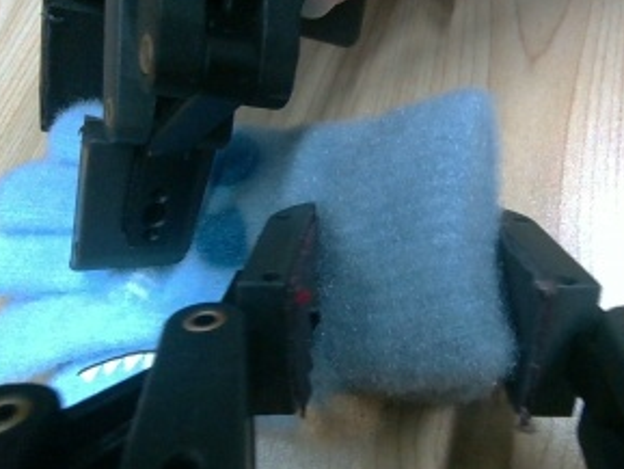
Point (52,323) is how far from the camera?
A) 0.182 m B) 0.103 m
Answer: B)
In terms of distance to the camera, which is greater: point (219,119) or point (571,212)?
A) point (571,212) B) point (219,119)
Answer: A)
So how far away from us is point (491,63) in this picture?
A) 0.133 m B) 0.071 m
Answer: A)
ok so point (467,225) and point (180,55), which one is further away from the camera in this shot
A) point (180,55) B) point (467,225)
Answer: B)
